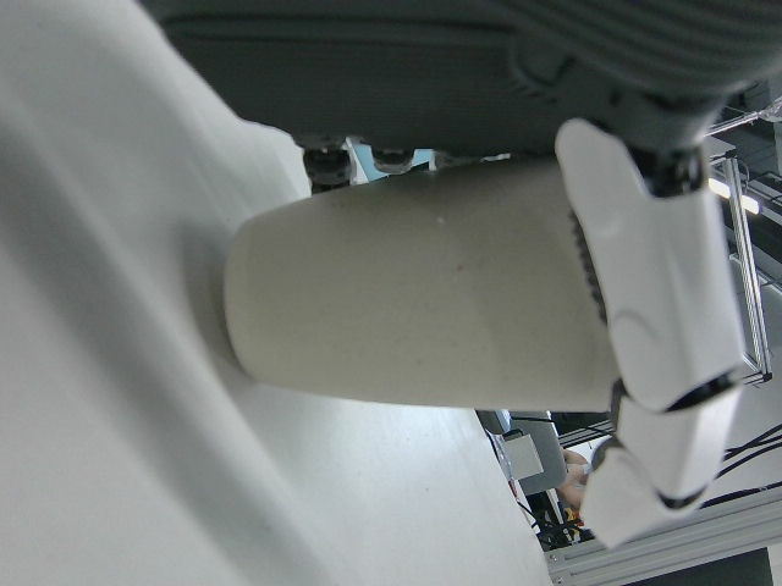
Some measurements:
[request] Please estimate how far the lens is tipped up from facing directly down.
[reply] 79°
